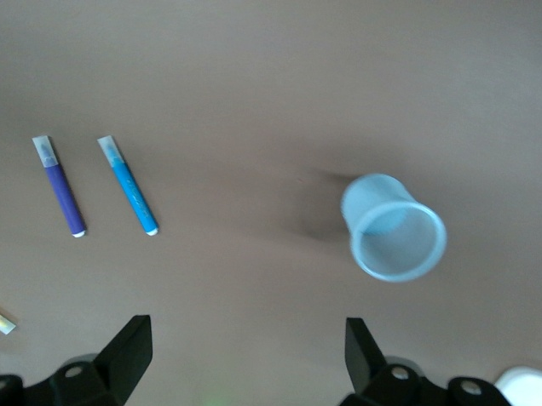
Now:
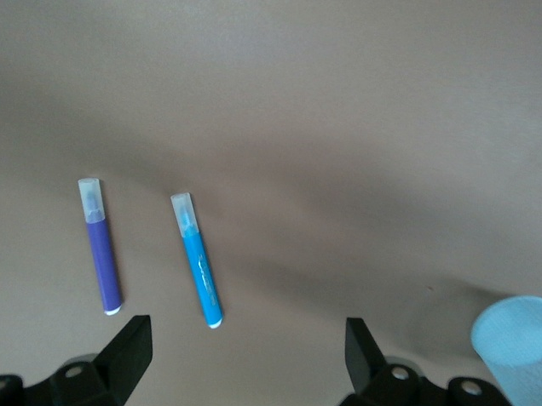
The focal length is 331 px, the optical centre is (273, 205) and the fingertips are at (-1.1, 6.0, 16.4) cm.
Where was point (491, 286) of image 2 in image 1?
[344, 172]
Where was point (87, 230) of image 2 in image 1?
[46, 173]
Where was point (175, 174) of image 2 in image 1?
[99, 122]
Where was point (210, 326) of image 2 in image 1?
[148, 233]
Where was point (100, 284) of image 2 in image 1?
[65, 215]
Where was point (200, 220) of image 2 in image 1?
[122, 152]
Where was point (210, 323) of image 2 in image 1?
[148, 230]
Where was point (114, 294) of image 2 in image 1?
[77, 220]
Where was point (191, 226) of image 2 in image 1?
[116, 159]
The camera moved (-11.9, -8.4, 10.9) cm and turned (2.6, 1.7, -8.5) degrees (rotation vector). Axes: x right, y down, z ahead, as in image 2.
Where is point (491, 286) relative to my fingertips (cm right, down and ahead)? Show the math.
Same point in image 1: (344, 172)
Lens distortion: small
With the camera's turn undone = (344, 172) rotated by (-2.6, -1.7, 8.5) degrees = (337, 197)
Parallax in x = 337 - 491 = -154 px
Pixels from centre = 337 - 273 = 64 px
Depth = (focal length * move right - pixels from centre * move ahead) / parallax = (331 * (-11.9) - 64 * 10.9) / (-154) = (-3938.9 - 697.6) / (-154) = -4636.5 / (-154) = 30.1 cm
Right of the camera: about 20.0 cm
Down from the camera: about 7.5 cm
From the fingertips = (right, down, depth) - fingertips = (20.0, 7.5, 30.1) - (-1.1, 6.0, 16.4) = (21.1, 1.5, 13.7) cm
Is that point where the fingertips would close? no
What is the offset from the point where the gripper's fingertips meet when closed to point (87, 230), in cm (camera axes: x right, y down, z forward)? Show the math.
Same point in image 1: (46, 173)
Lens distortion: small
With the camera's turn undone = (46, 173) rotated by (-2.6, -1.7, 8.5) degrees = (39, 153)
Parallax in y = 153 - 230 = -77 px
Pixels from centre = 153 - 205 = -52 px
Depth = (focal length * move down - pixels from centre * move ahead) / parallax = (331 * (-8.4) - (-52) * 10.9) / (-77) = (-2780.4 - (-566.8)) / (-77) = -2213.6 / (-77) = 28.7 cm
Right of the camera: about -16.3 cm
Down from the camera: about 2.2 cm
From the fingertips = (right, down, depth) - fingertips = (-16.3, 2.2, 28.7) - (-1.1, 6.0, 16.4) = (-15.2, -3.8, 12.3) cm
Is that point where the fingertips would close? no
